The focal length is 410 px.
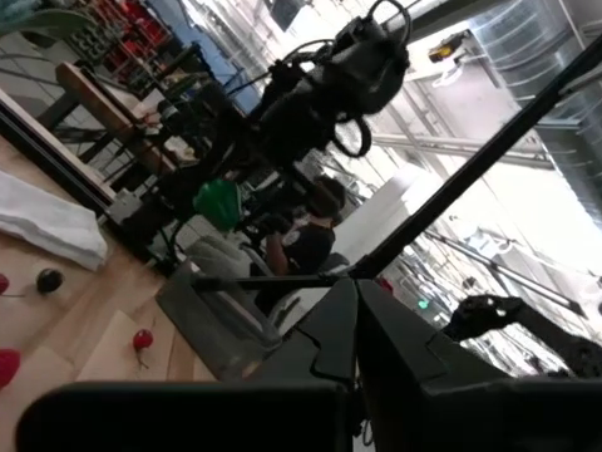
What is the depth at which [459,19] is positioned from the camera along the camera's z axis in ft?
7.744

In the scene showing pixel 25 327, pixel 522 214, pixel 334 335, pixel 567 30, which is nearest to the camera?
pixel 334 335

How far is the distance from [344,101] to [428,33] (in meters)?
2.655

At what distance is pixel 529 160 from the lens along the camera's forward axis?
3.360 meters

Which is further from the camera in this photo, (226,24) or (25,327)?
(226,24)

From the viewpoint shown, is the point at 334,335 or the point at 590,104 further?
the point at 590,104

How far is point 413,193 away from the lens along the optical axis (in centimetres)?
485.8

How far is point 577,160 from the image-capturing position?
2.652 metres

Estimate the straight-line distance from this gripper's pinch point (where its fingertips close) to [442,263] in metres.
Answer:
5.255

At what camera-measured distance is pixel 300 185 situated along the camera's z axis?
17.02 inches

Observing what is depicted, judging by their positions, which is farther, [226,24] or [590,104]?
[226,24]

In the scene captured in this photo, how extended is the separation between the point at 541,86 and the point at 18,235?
284.1 cm

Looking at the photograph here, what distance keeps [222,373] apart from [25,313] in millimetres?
291

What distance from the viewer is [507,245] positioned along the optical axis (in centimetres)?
431.3

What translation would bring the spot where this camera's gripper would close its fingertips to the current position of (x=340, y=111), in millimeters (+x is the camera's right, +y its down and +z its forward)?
(24, -136, 302)

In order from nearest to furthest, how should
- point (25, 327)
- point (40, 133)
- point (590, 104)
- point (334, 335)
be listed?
1. point (334, 335)
2. point (25, 327)
3. point (40, 133)
4. point (590, 104)

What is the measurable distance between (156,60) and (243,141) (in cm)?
484.7

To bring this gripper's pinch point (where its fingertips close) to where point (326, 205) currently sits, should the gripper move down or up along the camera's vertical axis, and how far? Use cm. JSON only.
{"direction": "up", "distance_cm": 4.2}

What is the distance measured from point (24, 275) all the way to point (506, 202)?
4.324 m

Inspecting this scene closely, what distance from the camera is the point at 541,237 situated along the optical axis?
3.888 m

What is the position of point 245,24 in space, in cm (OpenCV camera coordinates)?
(-67.5, -246.4, 501.7)

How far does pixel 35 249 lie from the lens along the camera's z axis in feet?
1.635

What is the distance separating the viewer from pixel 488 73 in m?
3.305

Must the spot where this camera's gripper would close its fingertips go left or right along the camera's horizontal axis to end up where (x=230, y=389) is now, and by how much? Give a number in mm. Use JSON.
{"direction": "left", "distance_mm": 23}

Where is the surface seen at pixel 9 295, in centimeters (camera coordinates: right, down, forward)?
(-28.2, 6.8, 40.8)

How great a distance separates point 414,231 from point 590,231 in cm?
325.0

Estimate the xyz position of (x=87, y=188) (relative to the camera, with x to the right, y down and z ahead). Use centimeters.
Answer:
(-37.3, -6.5, 73.1)
